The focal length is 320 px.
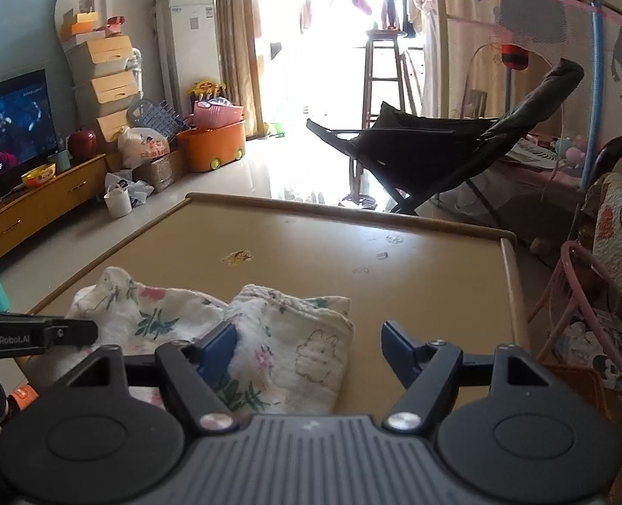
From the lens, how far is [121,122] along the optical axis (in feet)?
5.439

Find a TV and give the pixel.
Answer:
(7, 131)

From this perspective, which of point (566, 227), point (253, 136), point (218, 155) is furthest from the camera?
point (253, 136)

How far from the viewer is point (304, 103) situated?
2959 millimetres

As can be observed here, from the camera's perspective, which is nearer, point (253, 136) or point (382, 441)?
point (382, 441)

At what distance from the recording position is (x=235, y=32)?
89.09 inches

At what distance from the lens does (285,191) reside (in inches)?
58.91

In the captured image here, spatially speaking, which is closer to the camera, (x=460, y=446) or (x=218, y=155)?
(x=460, y=446)

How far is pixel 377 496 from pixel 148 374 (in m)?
0.069

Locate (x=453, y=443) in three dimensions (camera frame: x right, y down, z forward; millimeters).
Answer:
(26, 35, 47)

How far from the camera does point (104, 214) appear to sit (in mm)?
1468

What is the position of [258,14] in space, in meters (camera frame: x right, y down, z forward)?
(-0.471, -2.159, 2.324)

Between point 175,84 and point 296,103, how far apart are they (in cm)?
125.0

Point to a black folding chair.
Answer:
(435, 148)

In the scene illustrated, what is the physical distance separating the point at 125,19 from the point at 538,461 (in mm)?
2604

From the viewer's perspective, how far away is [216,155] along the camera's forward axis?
1.851 metres

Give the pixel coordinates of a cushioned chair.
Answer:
(616, 230)

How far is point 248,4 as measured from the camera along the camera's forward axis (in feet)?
7.118

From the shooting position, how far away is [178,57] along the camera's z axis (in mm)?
1969

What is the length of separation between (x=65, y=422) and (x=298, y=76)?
324.8 centimetres
